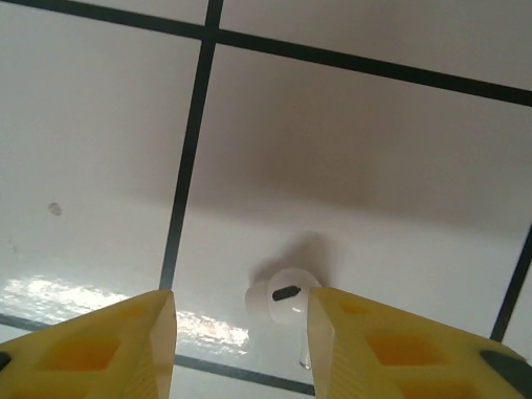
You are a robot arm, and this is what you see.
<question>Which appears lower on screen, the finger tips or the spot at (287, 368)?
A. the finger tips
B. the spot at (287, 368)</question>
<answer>B</answer>
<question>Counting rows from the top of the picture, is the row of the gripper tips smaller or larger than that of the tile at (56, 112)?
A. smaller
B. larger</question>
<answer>B</answer>
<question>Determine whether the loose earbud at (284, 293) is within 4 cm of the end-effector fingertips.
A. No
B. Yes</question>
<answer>B</answer>
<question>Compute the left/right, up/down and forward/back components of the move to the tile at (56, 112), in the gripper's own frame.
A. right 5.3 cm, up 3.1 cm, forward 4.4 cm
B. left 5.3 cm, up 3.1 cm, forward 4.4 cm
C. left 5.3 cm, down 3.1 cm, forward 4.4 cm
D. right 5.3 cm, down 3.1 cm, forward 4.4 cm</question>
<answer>B</answer>
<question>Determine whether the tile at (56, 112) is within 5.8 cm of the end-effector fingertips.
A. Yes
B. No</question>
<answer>B</answer>
